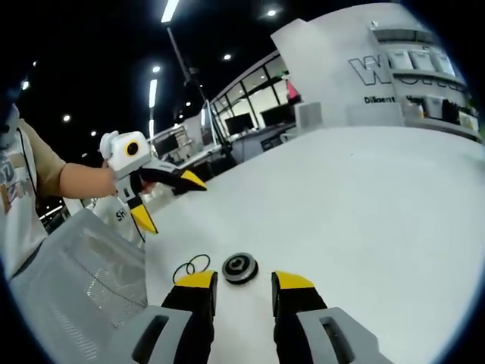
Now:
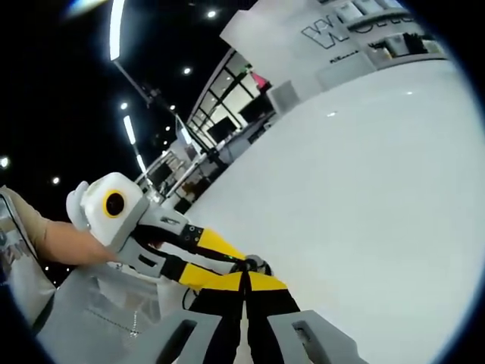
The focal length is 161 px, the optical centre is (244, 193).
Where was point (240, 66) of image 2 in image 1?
[278, 70]
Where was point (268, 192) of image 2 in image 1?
[271, 204]
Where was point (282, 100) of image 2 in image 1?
[306, 118]
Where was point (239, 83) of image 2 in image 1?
[271, 85]
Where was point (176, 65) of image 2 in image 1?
[220, 49]
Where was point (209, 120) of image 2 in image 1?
[230, 109]
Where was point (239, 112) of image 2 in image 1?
[261, 113]
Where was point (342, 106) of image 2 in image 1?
[359, 149]
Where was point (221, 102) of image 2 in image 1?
[247, 97]
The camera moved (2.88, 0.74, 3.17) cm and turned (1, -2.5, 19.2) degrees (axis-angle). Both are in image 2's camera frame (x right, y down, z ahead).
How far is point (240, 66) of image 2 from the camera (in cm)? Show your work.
Same point in image 1: (278, 70)
Lens distortion: too large to triangulate
Depth ~ 250.1 cm
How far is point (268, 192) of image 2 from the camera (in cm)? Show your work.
Same point in image 1: (271, 204)
Lens distortion: small
Without the rotation = (271, 204) rotated by (-1, 2.5, -19.2) degrees = (281, 196)
Shift in x = 281 - 268 = 13 px
Pixels from centre = 281 - 244 = 37 px
Depth = (focal length * move right - pixels from centre * move ahead) / shift = (161 * 2.88 - 37 * 3.17) / 13 = (463.68 - 117.29) / 13 = 346.39 / 13 = 26.6 cm
